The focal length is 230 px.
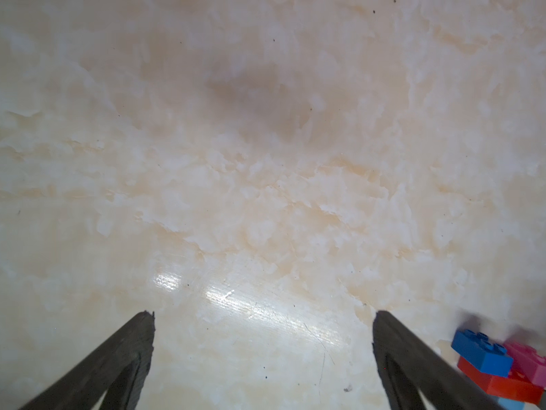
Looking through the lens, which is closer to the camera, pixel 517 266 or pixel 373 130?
pixel 373 130

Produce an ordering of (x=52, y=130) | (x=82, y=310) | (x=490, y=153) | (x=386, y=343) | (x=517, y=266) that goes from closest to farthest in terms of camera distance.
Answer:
1. (x=386, y=343)
2. (x=52, y=130)
3. (x=82, y=310)
4. (x=490, y=153)
5. (x=517, y=266)

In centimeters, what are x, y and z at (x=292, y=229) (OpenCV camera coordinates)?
(1.8, 2.2, 22.1)

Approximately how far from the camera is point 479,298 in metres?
0.266

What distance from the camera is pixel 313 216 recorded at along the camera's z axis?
22.3 centimetres

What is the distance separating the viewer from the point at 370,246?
237 millimetres

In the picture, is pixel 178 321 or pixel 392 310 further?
pixel 392 310

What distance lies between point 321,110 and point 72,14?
0.219 meters

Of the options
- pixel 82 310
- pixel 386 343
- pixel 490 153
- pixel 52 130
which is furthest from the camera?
pixel 490 153

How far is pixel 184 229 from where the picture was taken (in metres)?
0.205

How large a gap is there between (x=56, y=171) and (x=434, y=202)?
35.2 cm

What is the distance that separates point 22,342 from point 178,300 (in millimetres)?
140

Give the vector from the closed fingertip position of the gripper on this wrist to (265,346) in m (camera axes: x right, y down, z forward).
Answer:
(-0.002, 0.084, 0.136)

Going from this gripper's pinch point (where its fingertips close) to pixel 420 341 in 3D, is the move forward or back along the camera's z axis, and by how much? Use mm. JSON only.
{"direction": "back", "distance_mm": 17}

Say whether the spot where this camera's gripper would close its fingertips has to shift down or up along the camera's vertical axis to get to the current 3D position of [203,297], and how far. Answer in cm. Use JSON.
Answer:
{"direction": "down", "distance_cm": 3.3}

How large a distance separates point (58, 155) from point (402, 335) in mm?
259

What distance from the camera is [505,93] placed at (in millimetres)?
240

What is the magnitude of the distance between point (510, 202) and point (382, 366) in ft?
0.893

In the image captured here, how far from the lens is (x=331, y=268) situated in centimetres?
23.3

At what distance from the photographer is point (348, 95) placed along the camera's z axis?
0.704 ft

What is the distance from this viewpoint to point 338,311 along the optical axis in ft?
0.787

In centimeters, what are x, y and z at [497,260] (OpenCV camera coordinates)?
(24.0, 5.5, 26.3)

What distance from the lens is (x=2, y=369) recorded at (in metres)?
0.194

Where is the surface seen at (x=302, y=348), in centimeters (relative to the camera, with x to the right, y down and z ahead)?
(2.9, 13.6, 23.9)

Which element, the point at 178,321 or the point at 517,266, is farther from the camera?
the point at 517,266

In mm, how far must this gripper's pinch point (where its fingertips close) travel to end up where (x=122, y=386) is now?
52

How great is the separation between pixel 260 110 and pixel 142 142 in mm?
106
